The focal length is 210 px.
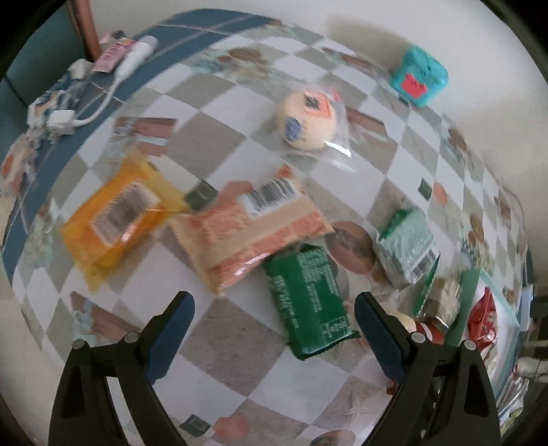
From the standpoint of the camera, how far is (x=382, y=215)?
7.22 inches

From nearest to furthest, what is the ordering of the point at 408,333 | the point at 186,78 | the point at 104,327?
1. the point at 408,333
2. the point at 104,327
3. the point at 186,78

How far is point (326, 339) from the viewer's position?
128mm

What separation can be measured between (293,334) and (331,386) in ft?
0.242

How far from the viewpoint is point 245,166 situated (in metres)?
0.177

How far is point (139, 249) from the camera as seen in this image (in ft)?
0.487

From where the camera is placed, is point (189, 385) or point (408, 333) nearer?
point (408, 333)

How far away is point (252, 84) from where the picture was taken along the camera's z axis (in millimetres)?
203

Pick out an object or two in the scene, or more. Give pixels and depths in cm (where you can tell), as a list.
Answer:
- peach packet [253, 230]: 13.3 cm
- orange packet [119, 220]: 11.5 cm
- wrapped bun [307, 119]: 15.0 cm
- white cable [104, 103]
- dark green packet [307, 301]: 13.3 cm

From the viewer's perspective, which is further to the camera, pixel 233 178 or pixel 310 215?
pixel 233 178

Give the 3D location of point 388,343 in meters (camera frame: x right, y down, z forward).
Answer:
(0.047, 0.044, 0.069)

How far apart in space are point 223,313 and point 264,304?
0.032 m

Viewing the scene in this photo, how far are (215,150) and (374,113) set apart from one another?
0.206 m

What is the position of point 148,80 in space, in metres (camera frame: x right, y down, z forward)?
(-0.174, -0.216, 0.192)

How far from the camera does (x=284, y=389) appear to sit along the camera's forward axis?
0.452ft

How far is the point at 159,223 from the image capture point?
155 mm

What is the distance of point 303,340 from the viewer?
127 millimetres

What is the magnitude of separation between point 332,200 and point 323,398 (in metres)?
0.177
